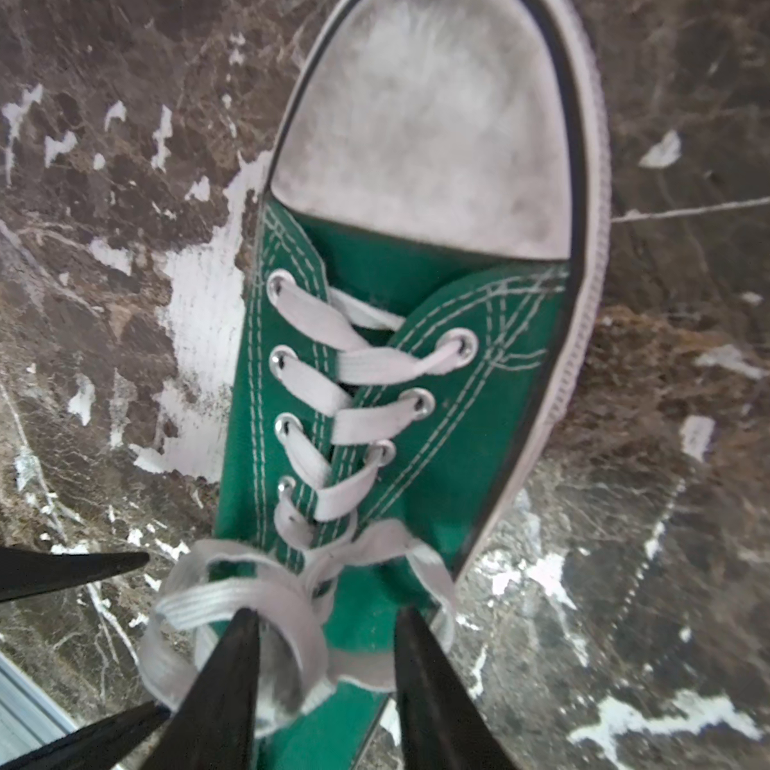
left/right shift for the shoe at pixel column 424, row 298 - Right by 0.024 meters
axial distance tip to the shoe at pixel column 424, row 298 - 0.036 meters
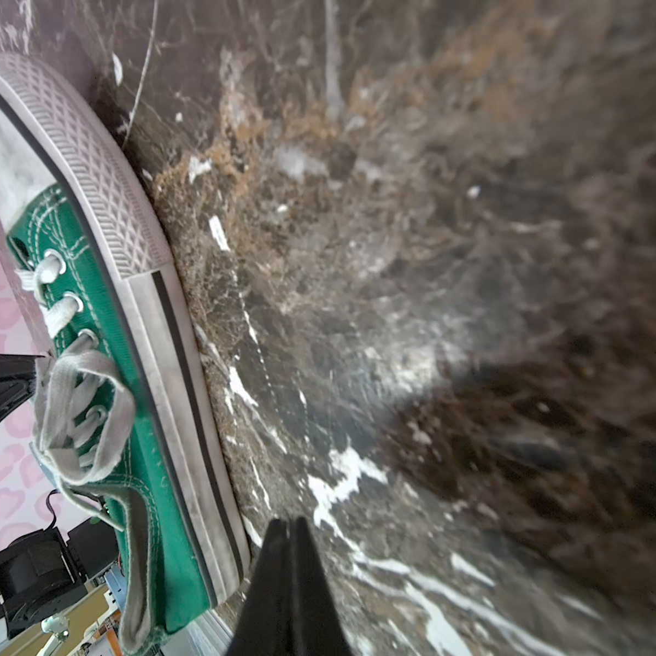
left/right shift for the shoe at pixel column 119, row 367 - Left by 0.067 meters
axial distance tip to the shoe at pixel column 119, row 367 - 0.068 meters
